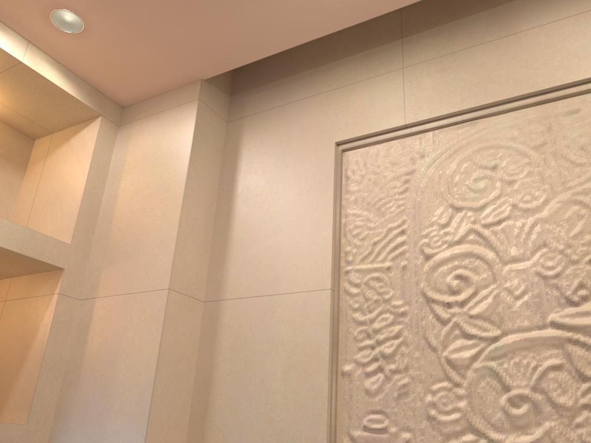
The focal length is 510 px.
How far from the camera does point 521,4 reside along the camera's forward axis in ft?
4.47

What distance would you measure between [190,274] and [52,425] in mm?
570

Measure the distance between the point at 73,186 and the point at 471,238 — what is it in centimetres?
128

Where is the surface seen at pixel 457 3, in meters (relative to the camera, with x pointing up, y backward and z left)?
(0.63, -1.47, -0.47)

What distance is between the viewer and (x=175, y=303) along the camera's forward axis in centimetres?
143

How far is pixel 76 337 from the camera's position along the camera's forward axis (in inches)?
60.5

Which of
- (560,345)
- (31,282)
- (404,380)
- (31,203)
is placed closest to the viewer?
(560,345)

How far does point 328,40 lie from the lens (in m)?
1.68

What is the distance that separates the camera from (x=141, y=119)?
5.88 feet

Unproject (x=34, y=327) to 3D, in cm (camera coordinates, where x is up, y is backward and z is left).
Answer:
(-32, -153, 78)

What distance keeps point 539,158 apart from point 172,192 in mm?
1017

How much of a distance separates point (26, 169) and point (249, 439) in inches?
52.0

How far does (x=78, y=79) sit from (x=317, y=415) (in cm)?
132

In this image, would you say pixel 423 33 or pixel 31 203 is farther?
pixel 31 203

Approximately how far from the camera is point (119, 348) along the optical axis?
1.43m

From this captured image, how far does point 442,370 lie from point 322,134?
2.49ft

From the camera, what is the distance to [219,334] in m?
1.46

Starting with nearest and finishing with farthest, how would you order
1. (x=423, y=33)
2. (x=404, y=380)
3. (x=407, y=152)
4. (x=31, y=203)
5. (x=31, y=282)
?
(x=404, y=380)
(x=407, y=152)
(x=423, y=33)
(x=31, y=282)
(x=31, y=203)

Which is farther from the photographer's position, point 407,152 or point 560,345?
point 407,152

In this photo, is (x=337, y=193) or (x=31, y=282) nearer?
(x=337, y=193)

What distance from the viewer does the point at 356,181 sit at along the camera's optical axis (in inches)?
57.1

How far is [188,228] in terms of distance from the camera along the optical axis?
1.53m

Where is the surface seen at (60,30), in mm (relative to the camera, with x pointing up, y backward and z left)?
(570, -1530, 703)
